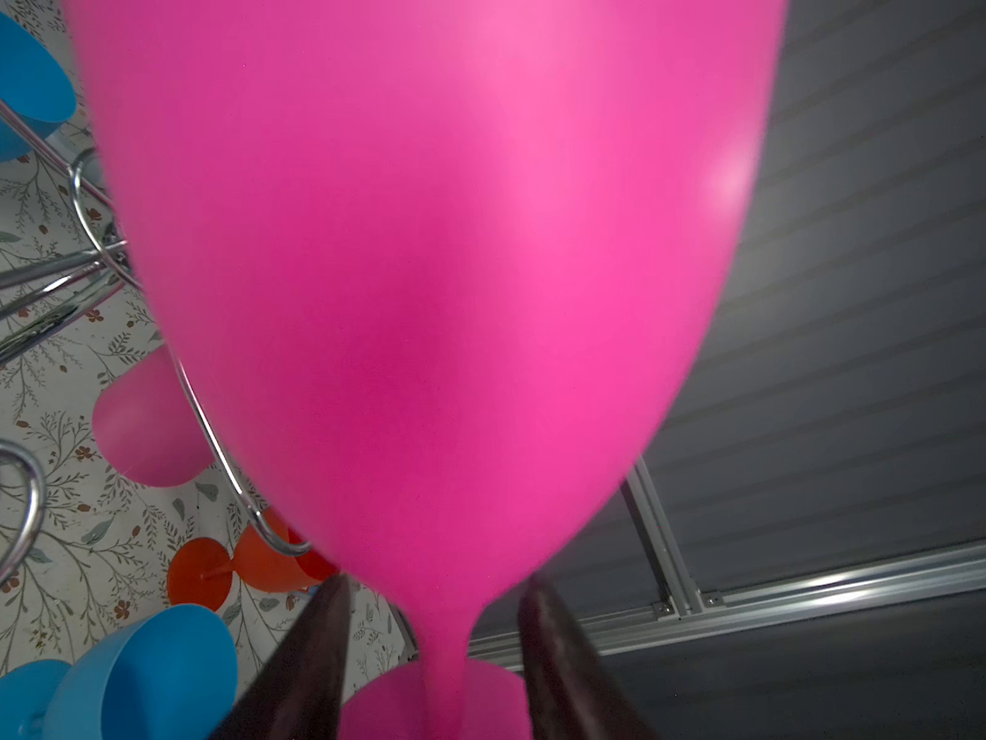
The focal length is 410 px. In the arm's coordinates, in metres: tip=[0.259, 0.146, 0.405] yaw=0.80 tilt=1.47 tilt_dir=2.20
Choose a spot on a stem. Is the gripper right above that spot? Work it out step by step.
Stem: pixel (444, 661)
Going straight down, the gripper lands at: (432, 597)
Offset right in the picture ≈ -0.008 m, after correcting for the viewing angle (in raw pixels, the point is right of the landing spot)
Offset up in the picture ≈ -0.015 m
Picture right, in the arm's axes = (cos(yaw), sin(yaw)) = (cos(0.80), sin(0.80)) = (0.697, 0.717)
Picture up, in the arm's axes = (-sin(yaw), cos(yaw)) = (-0.717, 0.697)
Move = offset right · picture right + offset up · picture up = -0.008 · (0.697, 0.717) + (-0.015) · (-0.717, 0.697) = (0.005, -0.016) m
Target = tip + move = (0.259, 0.146) + (0.005, -0.016) = (0.264, 0.130) m
Length of the move = √(0.005² + (-0.016)²) = 0.017 m
Lined up (within 0.02 m)? 0.017 < 0.02, so yes
